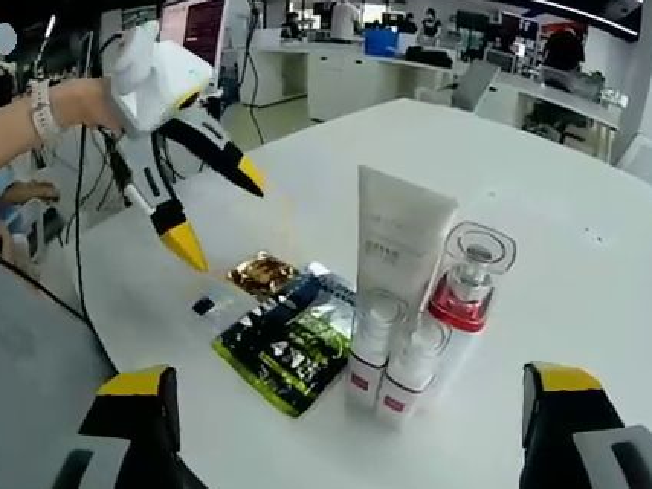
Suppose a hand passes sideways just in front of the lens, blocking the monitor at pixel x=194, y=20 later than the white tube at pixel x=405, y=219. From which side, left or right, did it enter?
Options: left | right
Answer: right
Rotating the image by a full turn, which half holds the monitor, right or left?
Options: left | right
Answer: left
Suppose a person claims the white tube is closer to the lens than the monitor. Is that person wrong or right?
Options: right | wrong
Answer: right
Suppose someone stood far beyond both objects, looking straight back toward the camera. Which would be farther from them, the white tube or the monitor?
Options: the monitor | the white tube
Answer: the white tube
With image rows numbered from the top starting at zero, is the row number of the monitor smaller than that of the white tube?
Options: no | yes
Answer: yes
